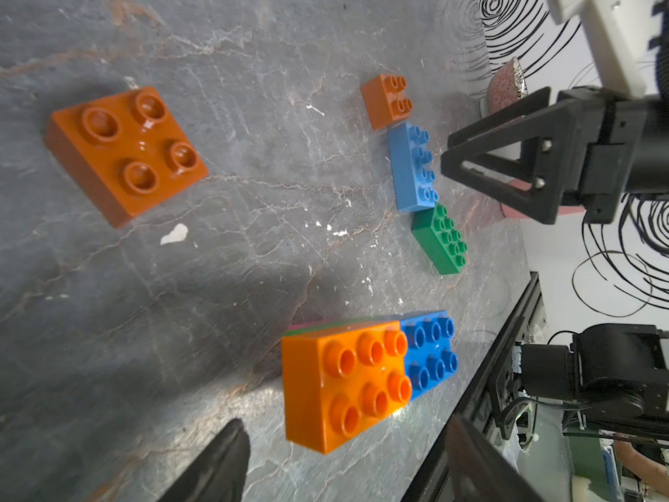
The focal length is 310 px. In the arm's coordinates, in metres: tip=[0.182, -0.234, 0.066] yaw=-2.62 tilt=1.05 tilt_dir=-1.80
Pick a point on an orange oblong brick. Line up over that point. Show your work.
Orange oblong brick: at (345, 384)
Spot straight below the gripper: (345, 427)
Offset right in the image ≈ 0.001 m
Offset up in the image ≈ 0.012 m
Image right, in the arm's axes = (cos(yaw), sin(yaw)) = (cos(-2.62), sin(-2.62)) = (-0.867, -0.498)
Image up, in the arm's axes = (-sin(yaw), cos(yaw)) = (0.498, -0.867)
Move = offset right * image right + offset up * image up = 0.001 * (-0.867, -0.498) + 0.012 * (0.498, -0.867) = (0.005, -0.011) m
Target = tip + move = (0.182, -0.234) + (0.005, -0.011) = (0.187, -0.245) m
Distance to move = sqrt(0.005^2 + (-0.011)^2) = 0.012 m
Lined up before the move (within 0.02 m)? 0.012 < 0.02, so yes
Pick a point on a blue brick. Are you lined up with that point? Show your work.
Blue brick: at (432, 352)
Spot straight below the gripper: (345, 427)
Offset right in the image ≈ 0.065 m
Offset up in the image ≈ 0.017 m
Image right, in the arm's axes = (cos(yaw), sin(yaw)) = (cos(-2.62), sin(-2.62)) = (-0.867, -0.498)
Image up, in the arm's axes = (-sin(yaw), cos(yaw)) = (0.498, -0.867)
Move = offset right * image right + offset up * image up = 0.065 * (-0.867, -0.498) + 0.017 * (0.498, -0.867) = (-0.048, -0.047) m
Target = tip + move = (0.182, -0.234) + (-0.048, -0.047) = (0.134, -0.281) m
Distance to move = sqrt((-0.048)^2 + (-0.047)^2) = 0.067 m
Lined up (within 0.02 m)? 0.067 >= 0.02, so no
